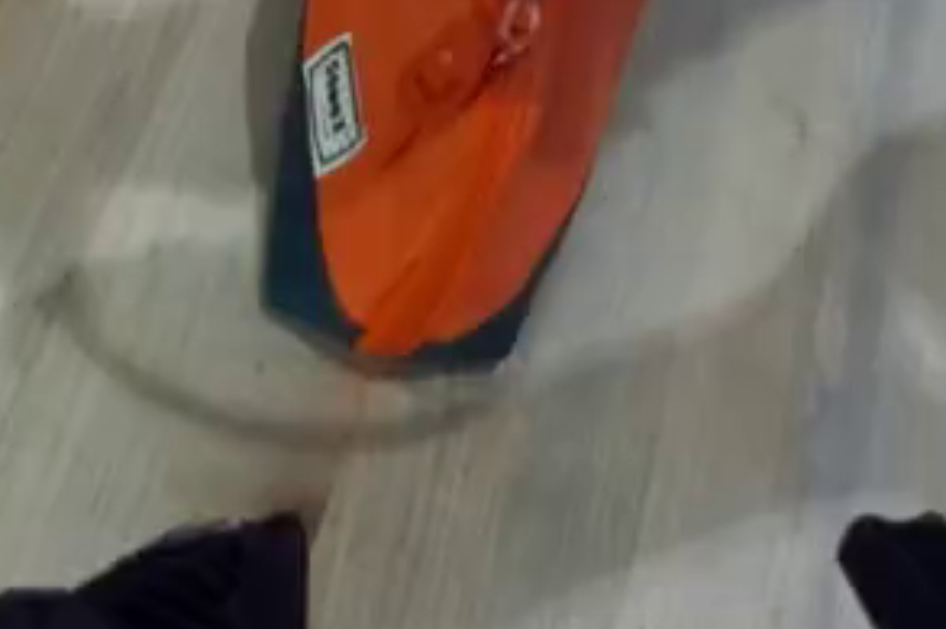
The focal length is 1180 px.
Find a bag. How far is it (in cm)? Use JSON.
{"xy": [443, 140], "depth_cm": 29.3}
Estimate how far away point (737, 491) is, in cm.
36.1
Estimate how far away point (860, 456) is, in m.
0.374
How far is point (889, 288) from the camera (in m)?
0.400
